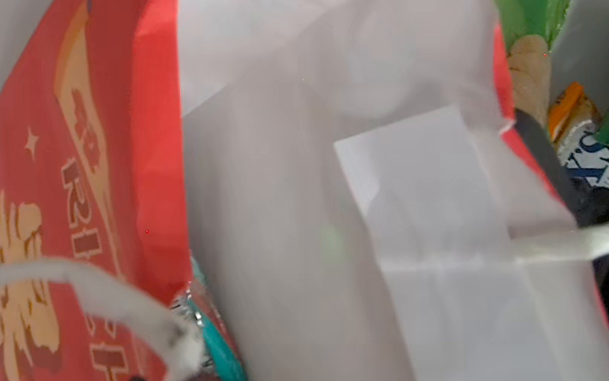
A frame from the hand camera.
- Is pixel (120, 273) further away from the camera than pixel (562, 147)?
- no
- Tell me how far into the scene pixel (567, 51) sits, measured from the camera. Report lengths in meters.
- Depth: 0.439 m.
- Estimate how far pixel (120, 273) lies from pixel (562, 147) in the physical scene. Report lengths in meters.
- 0.366 m
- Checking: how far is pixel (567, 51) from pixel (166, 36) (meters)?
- Around 0.416 m, point to point.
